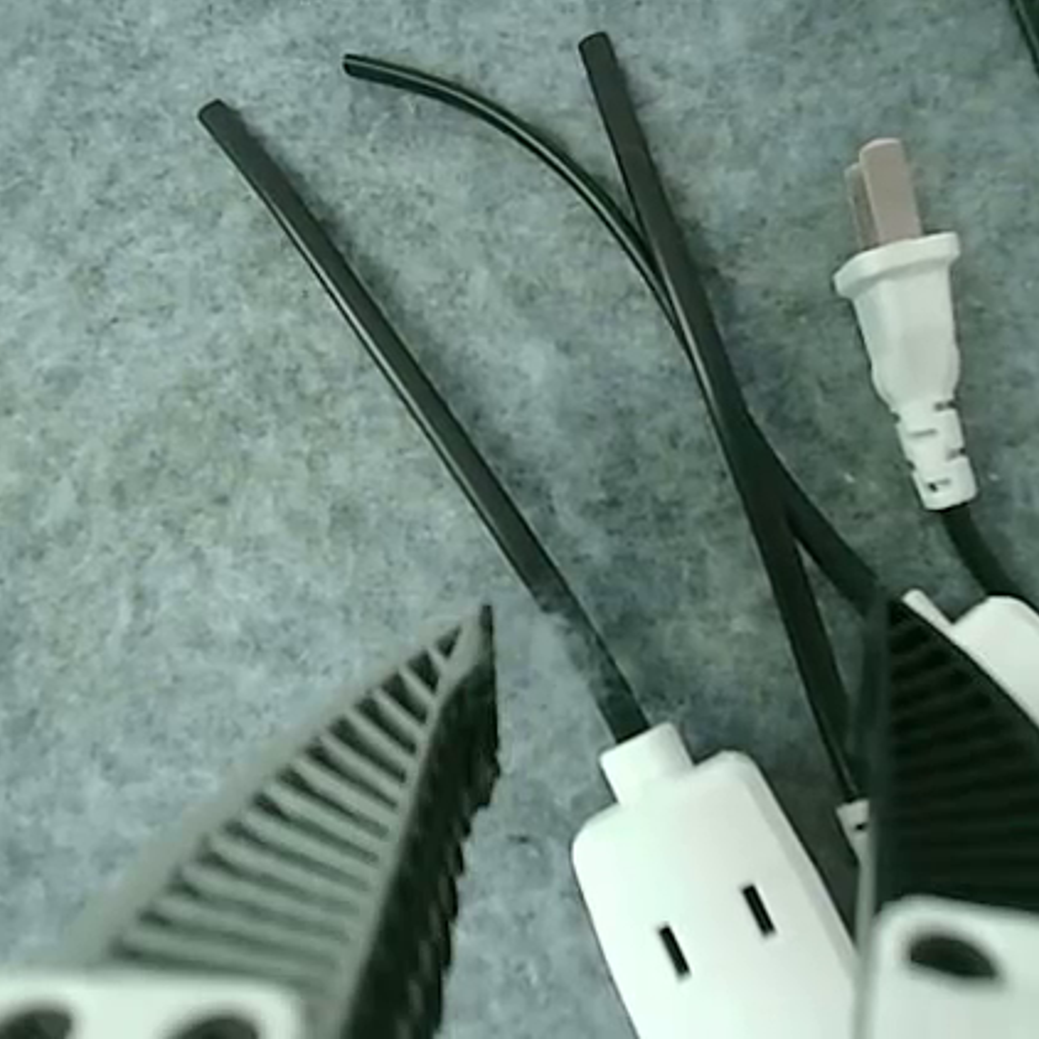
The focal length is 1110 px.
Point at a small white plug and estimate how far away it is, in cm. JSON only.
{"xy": [897, 281], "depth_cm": 16.4}
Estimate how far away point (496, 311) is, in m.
0.189
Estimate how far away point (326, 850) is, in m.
0.090
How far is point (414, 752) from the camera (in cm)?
10.1
